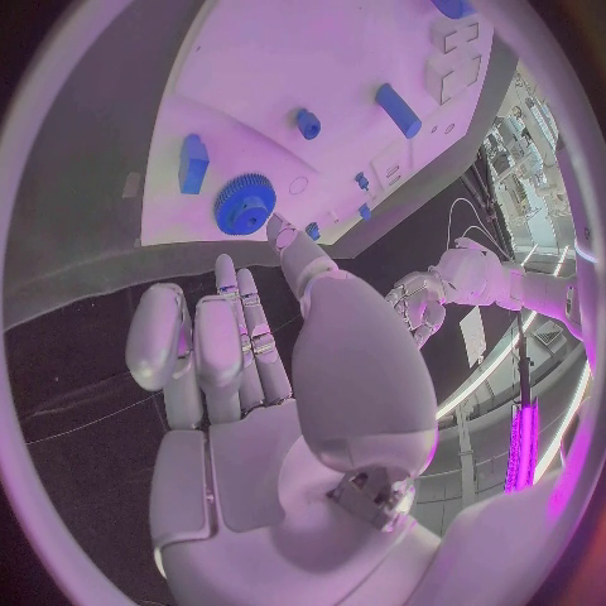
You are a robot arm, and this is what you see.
In this image, the spot at <383, 202> is behind the spot at <148, 248> by roughly 214 mm.
Between the spot at <208, 177> and the spot at <293, 196>, the greater distance from the camera belongs to the spot at <293, 196>.
The spot at <357, 178> sits 207 mm from the camera.
The camera is separated from the spot at <289, 207> by 202 mm.
